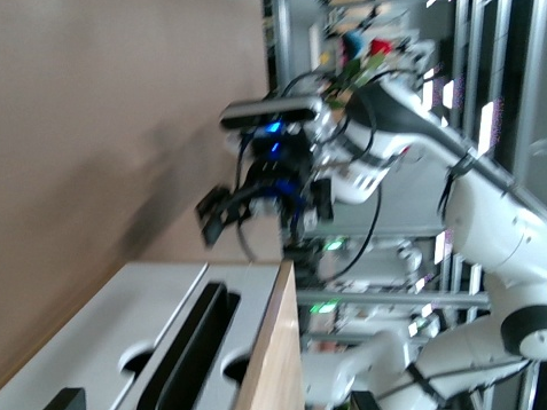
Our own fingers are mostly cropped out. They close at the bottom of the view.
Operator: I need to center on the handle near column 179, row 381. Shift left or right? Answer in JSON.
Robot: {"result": "left"}
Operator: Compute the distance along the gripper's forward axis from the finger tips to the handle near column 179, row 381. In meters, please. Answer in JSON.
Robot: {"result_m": 0.142}
